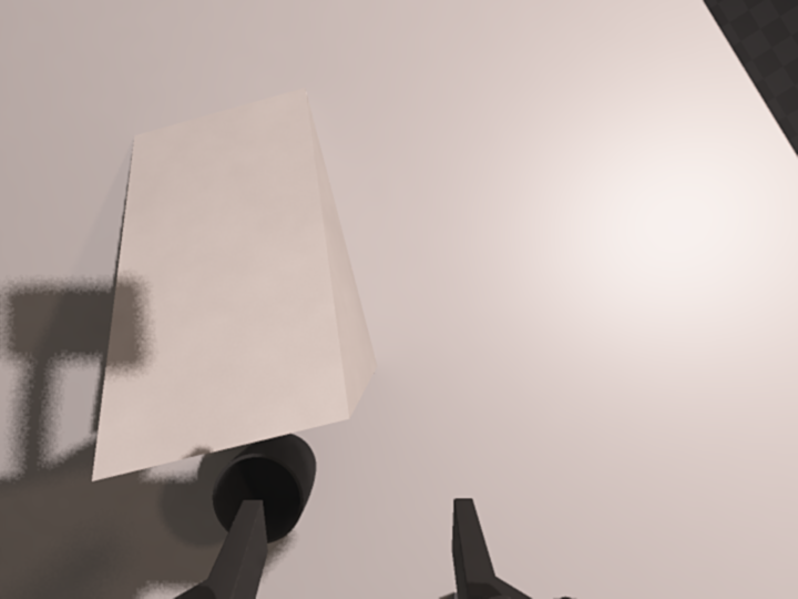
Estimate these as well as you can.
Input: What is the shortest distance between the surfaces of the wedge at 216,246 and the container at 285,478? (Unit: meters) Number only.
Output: 0.021
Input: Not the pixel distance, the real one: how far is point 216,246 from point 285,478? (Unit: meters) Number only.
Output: 0.150
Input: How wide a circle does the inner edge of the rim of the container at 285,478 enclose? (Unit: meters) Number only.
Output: 0.045
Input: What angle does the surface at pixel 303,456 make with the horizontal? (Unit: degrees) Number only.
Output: 86
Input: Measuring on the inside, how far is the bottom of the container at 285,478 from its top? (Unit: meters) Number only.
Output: 0.048
